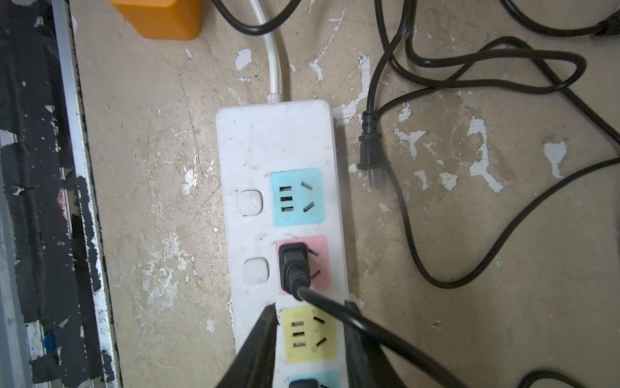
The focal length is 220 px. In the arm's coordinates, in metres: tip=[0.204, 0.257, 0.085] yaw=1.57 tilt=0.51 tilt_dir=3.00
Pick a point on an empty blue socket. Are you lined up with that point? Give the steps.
Empty blue socket: at (296, 196)
Spot straight below the gripper: (304, 279)
Error right in the image ≈ -0.006 m
Error up in the image ≈ 0.051 m
Image right, in the arm's axes = (cos(yaw), sin(yaw)) = (cos(1.57), sin(1.57)) = (0.001, 1.000)
Image up, in the arm's axes = (-sin(yaw), cos(yaw)) = (-1.000, 0.001)
Move = error right * image right + error up * image up = -0.006 * (0.001, 1.000) + 0.051 * (-1.000, 0.001) = (-0.051, -0.006) m
Goal = tip + move = (0.204, 0.257) + (-0.051, -0.006) = (0.153, 0.251) m
Length of the move = sqrt((-0.051)^2 + (-0.006)^2) = 0.051 m
Lined up (within 0.02 m)? 0.051 >= 0.02, so no
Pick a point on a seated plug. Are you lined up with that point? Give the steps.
Seated plug: at (292, 265)
Spot straight below the gripper: (304, 279)
Error right in the image ≈ -0.008 m
Error up in the image ≈ 0.015 m
Image right, in the arm's axes = (cos(yaw), sin(yaw)) = (cos(1.57), sin(1.57)) = (0.001, 1.000)
Image up, in the arm's axes = (-sin(yaw), cos(yaw)) = (-1.000, 0.001)
Move = error right * image right + error up * image up = -0.008 * (0.001, 1.000) + 0.015 * (-1.000, 0.001) = (-0.015, -0.008) m
Goal = tip + move = (0.204, 0.257) + (-0.015, -0.008) = (0.189, 0.249) m
Length of the move = sqrt((-0.015)^2 + (-0.008)^2) = 0.017 m
Lined up (within 0.02 m)? 0.017 < 0.02, so yes
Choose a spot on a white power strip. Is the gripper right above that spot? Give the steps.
White power strip: at (275, 134)
Spot straight below the gripper: (304, 279)
Error right in the image ≈ -0.020 m
Error up in the image ≈ 0.089 m
Image right, in the arm's axes = (cos(yaw), sin(yaw)) = (cos(1.57), sin(1.57)) = (0.001, 1.000)
Image up, in the arm's axes = (-sin(yaw), cos(yaw)) = (-1.000, 0.001)
Move = error right * image right + error up * image up = -0.020 * (0.001, 1.000) + 0.089 * (-1.000, 0.001) = (-0.089, -0.020) m
Goal = tip + move = (0.204, 0.257) + (-0.089, -0.020) = (0.115, 0.237) m
Length of the move = sqrt((-0.089)^2 + (-0.020)^2) = 0.091 m
Lined up (within 0.02 m)? 0.091 >= 0.02, so no
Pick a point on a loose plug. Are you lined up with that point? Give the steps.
Loose plug: at (370, 151)
Spot straight below the gripper: (304, 279)
Error right in the image ≈ 0.046 m
Error up in the image ≈ 0.081 m
Image right, in the arm's axes = (cos(yaw), sin(yaw)) = (cos(1.57), sin(1.57)) = (0.001, 1.000)
Image up, in the arm's axes = (-sin(yaw), cos(yaw)) = (-1.000, 0.001)
Move = error right * image right + error up * image up = 0.046 * (0.001, 1.000) + 0.081 * (-1.000, 0.001) = (-0.081, 0.046) m
Goal = tip + move = (0.204, 0.257) + (-0.081, 0.046) = (0.123, 0.303) m
Length of the move = sqrt((-0.081)^2 + 0.046^2) = 0.093 m
Lined up (within 0.02 m)? 0.093 >= 0.02, so no
